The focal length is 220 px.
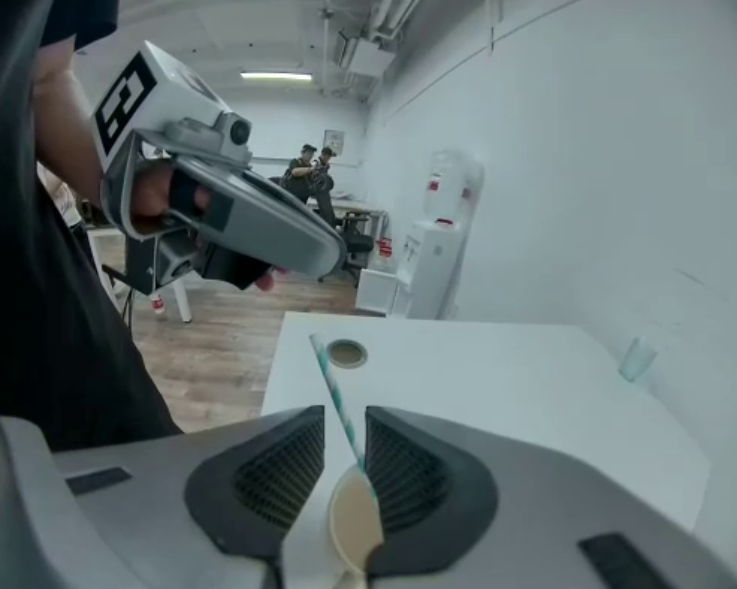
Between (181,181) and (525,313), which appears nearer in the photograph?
(181,181)

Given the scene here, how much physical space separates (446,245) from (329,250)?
1.367 m

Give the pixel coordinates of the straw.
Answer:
[328,372]

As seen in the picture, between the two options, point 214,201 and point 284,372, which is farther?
point 284,372

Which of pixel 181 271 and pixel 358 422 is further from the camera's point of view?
pixel 358 422

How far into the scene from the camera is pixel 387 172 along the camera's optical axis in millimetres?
2809

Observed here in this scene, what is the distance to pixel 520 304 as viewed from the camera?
0.946 m

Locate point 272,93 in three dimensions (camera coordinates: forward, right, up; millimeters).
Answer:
(3302, -1823, 4008)

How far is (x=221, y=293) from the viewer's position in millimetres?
1764

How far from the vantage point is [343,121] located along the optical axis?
3.944 meters

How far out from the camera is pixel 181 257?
11.3cm

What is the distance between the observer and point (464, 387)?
1.111ft

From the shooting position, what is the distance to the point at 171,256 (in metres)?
0.108

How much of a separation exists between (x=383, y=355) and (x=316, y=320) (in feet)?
0.458

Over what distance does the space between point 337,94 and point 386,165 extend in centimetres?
249.4

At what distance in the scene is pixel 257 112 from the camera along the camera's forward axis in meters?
3.445

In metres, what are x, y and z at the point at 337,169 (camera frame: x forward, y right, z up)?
(4.407, -0.640, 2.679)

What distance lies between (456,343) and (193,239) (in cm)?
44.7
